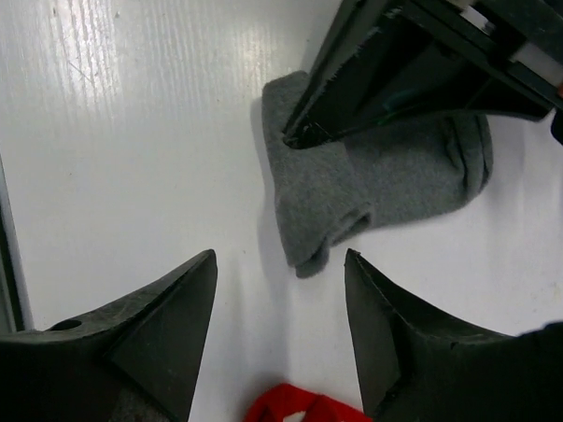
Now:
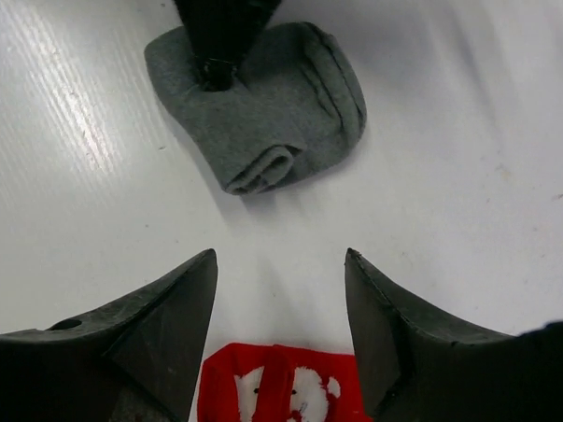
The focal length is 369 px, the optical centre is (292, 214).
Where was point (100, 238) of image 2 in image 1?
[196, 249]
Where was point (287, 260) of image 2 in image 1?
hidden
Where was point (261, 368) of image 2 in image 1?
[303, 412]
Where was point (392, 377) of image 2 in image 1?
on the gripper
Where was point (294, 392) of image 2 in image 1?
out of view
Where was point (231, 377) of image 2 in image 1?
[278, 417]
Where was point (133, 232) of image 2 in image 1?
[229, 252]
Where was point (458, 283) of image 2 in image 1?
hidden
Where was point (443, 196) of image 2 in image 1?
[502, 297]
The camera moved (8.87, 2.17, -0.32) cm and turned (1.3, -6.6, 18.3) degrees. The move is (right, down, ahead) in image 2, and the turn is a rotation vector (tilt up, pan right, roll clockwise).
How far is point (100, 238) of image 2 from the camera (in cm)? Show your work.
Match in image 1: (196, 249)
Lens distortion: small
Without the rotation = (196, 249) rotated by (-1.3, 6.6, -18.3) degrees = (256, 278)
Shift in x = 256 - 100 = 156 px
Pixels from centre = 256 - 292 = -36 px
Depth = (focal length * move right - pixels from centre * move ahead) / shift = (369 * 8.87 - (-36) * (-0.32)) / 156 = (3273.03 - 11.52) / 156 = 3261.51 / 156 = 20.9 cm
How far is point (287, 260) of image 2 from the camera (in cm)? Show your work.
Match in image 1: hidden, so can't triangulate
Depth by eye ≈ 22.5 cm
